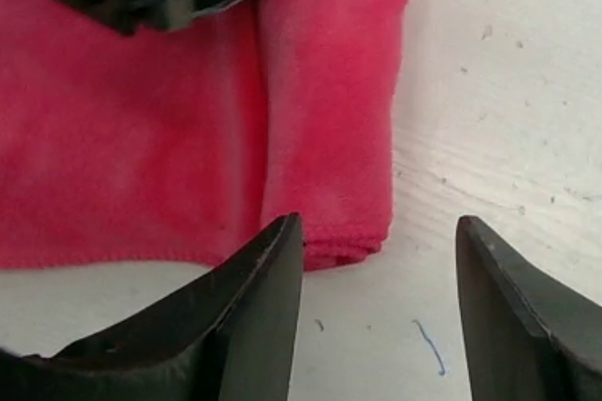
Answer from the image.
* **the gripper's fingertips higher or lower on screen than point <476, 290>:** Higher.
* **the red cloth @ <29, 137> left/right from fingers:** 5 in to the left.
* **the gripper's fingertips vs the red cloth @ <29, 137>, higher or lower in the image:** Lower.
